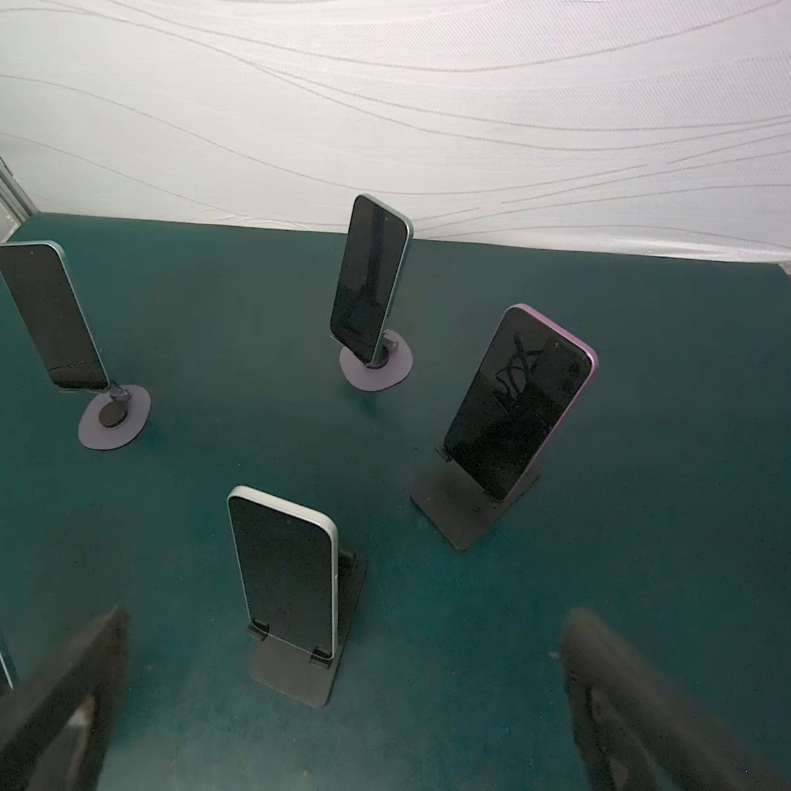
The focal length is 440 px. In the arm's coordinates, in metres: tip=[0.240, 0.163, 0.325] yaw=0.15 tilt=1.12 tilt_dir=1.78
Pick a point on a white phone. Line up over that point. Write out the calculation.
White phone: pixel (284, 534)
Where the gripper would land: (393, 710)
Offset right in the image ≈ -0.052 m
Offset up in the image ≈ 0.076 m
Image right, in the arm's axes = (cos(yaw), sin(yaw)) = (cos(0.15), sin(0.15)) = (0.989, 0.149)
Image up, in the arm's axes = (-sin(yaw), cos(yaw)) = (-0.149, 0.989)
Move = offset right × image right + offset up × image up = -0.052 × (0.989, 0.149) + 0.076 × (-0.149, 0.989) = (-0.063, 0.067) m
Target = tip + move = (0.240, 0.163) + (-0.063, 0.067) = (0.177, 0.230) m
Length of the move = √((-0.063)² + 0.067²) = 0.092 m
Lined up to begin with (within 0.02 m)? 0.092 ≥ 0.02, so no
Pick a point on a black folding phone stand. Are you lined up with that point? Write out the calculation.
Black folding phone stand: pixel (289, 668)
Where the gripper would land: (393, 710)
Offset right in the image ≈ -0.081 m
Offset up in the image ≈ 0.026 m
Image right, in the arm's axes = (cos(yaw), sin(yaw)) = (cos(0.15), sin(0.15)) = (0.989, 0.149)
Image up, in the arm's axes = (-sin(yaw), cos(yaw)) = (-0.149, 0.989)
Move = offset right × image right + offset up × image up = -0.081 × (0.989, 0.149) + 0.026 × (-0.149, 0.989) = (-0.084, 0.014) m
Target = tip + move = (0.240, 0.163) + (-0.084, 0.014) = (0.156, 0.177) m
Length of the move = √((-0.084)² + 0.014²) = 0.085 m
Lined up (within 0.02 m)? 0.085 ≥ 0.02, so no
